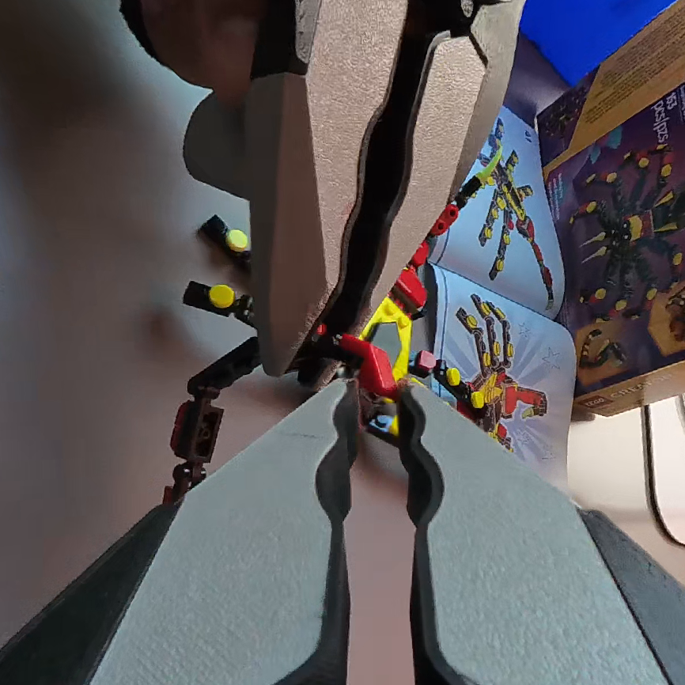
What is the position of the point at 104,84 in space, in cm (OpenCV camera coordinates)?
(-8.2, -8.7, 24.7)

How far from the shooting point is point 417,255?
29.4 centimetres

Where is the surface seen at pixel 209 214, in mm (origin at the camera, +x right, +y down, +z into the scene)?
(-49, -45, 254)

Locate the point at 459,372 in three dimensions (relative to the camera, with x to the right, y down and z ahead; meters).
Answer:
(0.057, 0.017, 0.308)

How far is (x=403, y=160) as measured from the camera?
0.17 meters

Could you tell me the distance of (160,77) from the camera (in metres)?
0.26

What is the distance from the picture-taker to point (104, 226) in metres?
0.23

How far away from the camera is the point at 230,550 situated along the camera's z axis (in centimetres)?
8.5

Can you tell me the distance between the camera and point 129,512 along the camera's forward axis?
19.6 cm

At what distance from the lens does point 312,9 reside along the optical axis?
141 millimetres

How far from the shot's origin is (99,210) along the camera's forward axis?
22.8 cm

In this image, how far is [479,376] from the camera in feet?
1.03
